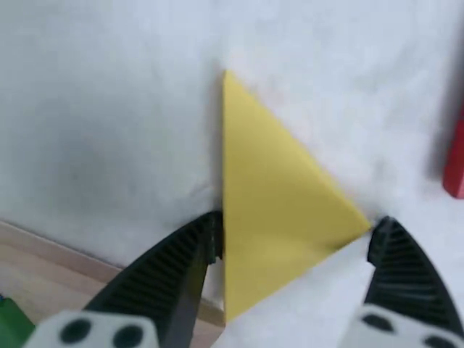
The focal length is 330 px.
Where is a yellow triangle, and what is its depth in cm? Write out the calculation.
Pixel: (287, 217)
Opposite edges: (224, 196), (342, 194)
Apparent size = sqrt((342 - 224)^2 + (196 - 194)^2) = 118 px
Physical size: about 3.9 cm
Depth = focal length * physical size / apparent size = 330 * 3.9 / 118 = 10.9 cm
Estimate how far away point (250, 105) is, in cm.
9.7
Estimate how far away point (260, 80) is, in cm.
9.6
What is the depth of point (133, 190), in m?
0.118
